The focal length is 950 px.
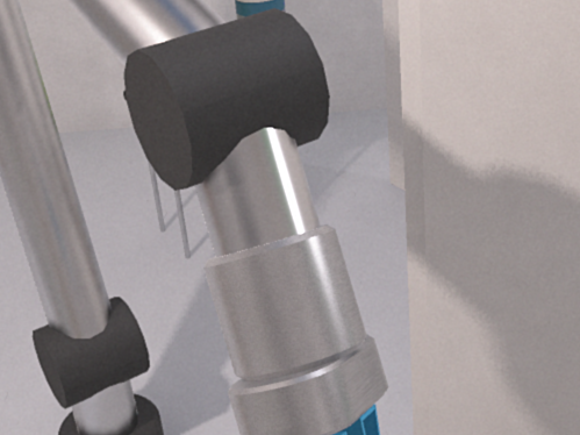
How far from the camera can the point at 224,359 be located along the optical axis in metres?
0.922

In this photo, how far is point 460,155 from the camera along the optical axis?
579 millimetres

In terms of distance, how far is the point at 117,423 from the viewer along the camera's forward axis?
779mm

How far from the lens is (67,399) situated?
2.407 feet

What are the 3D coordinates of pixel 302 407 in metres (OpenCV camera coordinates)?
(0.005, 0.080, 0.402)

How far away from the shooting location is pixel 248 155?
1.373 ft

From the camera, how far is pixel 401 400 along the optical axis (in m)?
0.852

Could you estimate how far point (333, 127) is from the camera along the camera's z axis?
1346 millimetres

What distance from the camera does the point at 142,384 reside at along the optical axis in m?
0.901

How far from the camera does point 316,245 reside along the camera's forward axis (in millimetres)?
420
